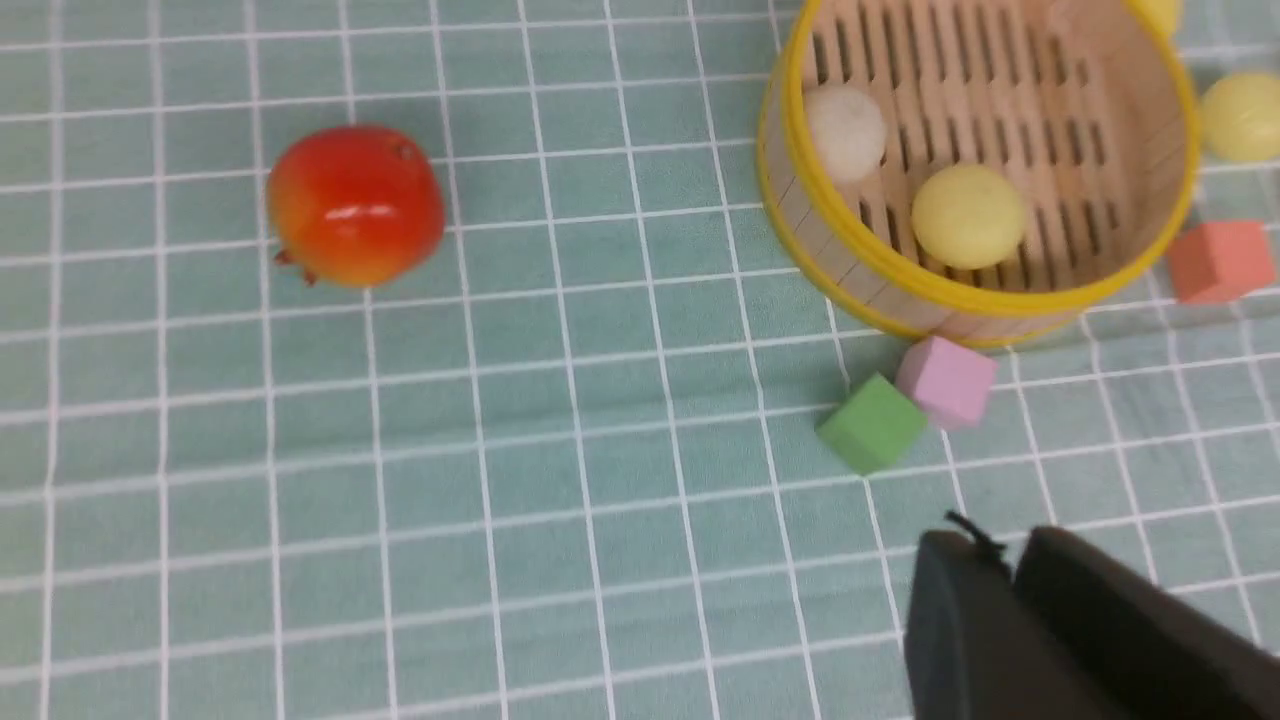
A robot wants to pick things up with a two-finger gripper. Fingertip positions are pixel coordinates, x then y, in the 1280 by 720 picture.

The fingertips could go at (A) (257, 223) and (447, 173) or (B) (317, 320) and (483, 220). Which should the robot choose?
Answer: A

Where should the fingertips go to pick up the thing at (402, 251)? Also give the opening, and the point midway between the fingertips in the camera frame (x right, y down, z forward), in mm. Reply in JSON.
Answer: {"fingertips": [[260, 235], [453, 187]], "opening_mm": 90, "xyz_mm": [-135, -76, 425]}

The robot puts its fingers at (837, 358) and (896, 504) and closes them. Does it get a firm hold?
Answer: Yes

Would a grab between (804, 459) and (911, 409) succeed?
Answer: No

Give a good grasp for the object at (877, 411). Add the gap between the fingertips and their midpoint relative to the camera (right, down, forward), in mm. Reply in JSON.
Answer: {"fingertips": [[818, 391], [904, 470]], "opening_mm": 60, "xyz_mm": [111, 31, 469]}

